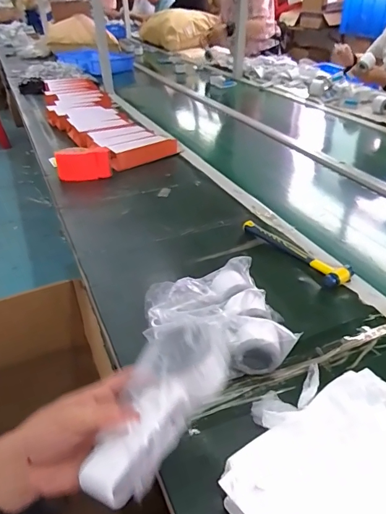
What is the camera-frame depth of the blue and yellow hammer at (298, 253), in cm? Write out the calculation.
Opposite edges: (244, 229), (350, 280)
Physical span across the view ≈ 22.3 cm
Apparent span = √((350 − 244)² + (280 − 229)²) = 118 px
Focal length ≈ 390 px
Distance = focal length × physical span / apparent span = 390 × 22.3 / 118 = 73.7 cm
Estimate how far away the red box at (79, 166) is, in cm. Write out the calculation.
Opposite edges: (55, 166), (110, 162)
Physical span across the view ≈ 14.7 cm
Apparent span = √((110 − 55)² + (166 − 162)²) = 55 px
Distance = focal length × physical span / apparent span = 390 × 14.7 / 55 = 104.2 cm
